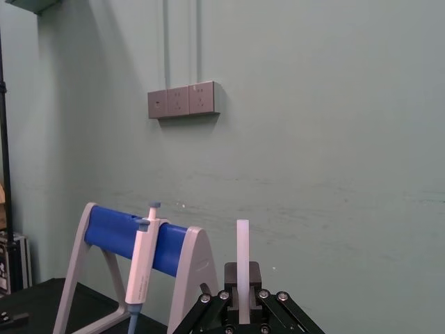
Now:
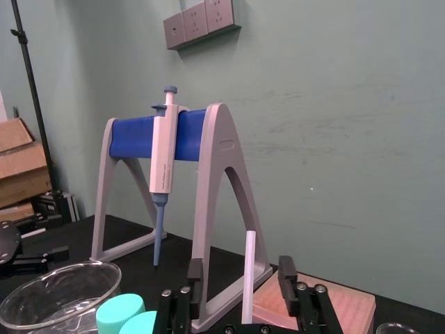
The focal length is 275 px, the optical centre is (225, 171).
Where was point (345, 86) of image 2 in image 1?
[307, 183]
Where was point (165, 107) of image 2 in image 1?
[148, 223]
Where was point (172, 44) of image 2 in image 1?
[153, 115]
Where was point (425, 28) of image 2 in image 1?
[371, 150]
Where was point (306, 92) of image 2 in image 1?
[274, 181]
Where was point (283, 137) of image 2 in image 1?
[250, 217]
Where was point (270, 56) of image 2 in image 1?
[244, 144]
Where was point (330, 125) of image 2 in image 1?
[293, 214]
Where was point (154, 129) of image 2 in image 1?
[136, 243]
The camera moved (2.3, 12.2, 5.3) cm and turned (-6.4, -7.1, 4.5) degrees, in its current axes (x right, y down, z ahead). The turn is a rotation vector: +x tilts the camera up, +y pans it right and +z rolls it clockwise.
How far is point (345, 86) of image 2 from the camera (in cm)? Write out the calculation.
Same point in image 1: (307, 183)
Lens distortion: small
Corrected for the turn = (307, 183) rotated by (6.4, 7.1, -4.5) degrees = (346, 144)
Shift in y = 144 − 86 = 58 px
Pixels from centre = 144 − 171 = -27 px
Depth = (focal length × move down − pixels from centre × move ahead) ÷ shift = (275 × 12.2 − (-27) × 5.3) ÷ 58 = (3355 − (-143.1)) ÷ 58 = 3498.1 ÷ 58 = 60.3 cm
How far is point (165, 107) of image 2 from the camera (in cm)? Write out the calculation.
Same point in image 1: (148, 223)
Lens distortion: small
Corrected for the turn = (148, 223) rotated by (6.4, 7.1, -4.5) degrees = (188, 195)
Shift in y = 195 − 107 = 88 px
Pixels from centre = 195 − 171 = 24 px
Depth = (focal length × move down − pixels from centre × move ahead) ÷ shift = (275 × 12.2 − 24 × 5.3) ÷ 88 = (3355 − 127.2) ÷ 88 = 3227.8 ÷ 88 = 36.7 cm
